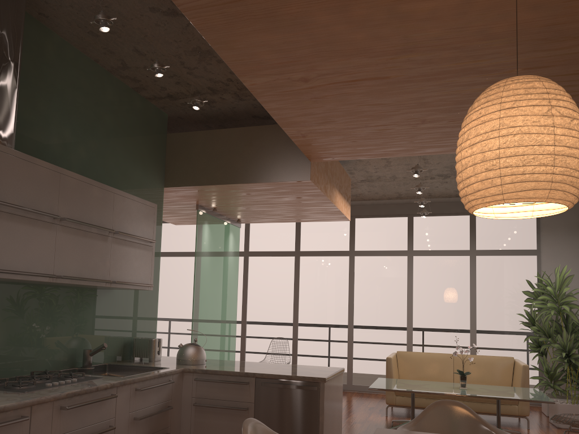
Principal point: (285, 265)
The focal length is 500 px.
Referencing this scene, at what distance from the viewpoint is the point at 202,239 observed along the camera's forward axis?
605cm

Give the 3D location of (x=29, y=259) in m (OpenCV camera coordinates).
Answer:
(-1.53, -0.03, 2.99)

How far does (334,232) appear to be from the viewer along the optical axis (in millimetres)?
9109

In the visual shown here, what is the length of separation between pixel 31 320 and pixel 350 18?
112 inches

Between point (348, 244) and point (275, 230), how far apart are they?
1.44 meters

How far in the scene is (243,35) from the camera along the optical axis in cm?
255

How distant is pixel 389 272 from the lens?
8.74m

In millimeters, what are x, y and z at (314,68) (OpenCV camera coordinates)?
(163, -1138, 2875)

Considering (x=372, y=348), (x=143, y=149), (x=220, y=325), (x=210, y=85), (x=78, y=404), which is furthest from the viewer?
(x=372, y=348)

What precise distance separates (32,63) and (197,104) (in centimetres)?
116

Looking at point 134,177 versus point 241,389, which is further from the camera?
point 134,177

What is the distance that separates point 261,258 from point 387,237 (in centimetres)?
239

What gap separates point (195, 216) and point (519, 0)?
16.8 feet

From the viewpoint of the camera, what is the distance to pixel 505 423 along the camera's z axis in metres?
6.54

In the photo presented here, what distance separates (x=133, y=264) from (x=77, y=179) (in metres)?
0.86

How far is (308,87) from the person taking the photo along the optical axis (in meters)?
3.13

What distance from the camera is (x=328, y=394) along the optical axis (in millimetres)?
3879

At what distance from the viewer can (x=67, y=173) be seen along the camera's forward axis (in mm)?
3286

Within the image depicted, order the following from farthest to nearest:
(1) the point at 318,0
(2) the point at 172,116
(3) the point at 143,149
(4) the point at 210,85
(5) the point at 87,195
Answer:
(2) the point at 172,116 → (3) the point at 143,149 → (4) the point at 210,85 → (5) the point at 87,195 → (1) the point at 318,0

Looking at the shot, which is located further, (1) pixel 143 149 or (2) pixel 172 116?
(2) pixel 172 116

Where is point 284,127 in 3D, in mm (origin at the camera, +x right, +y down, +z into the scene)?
(-13, -1057, 3837)

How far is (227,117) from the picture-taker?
17.2ft
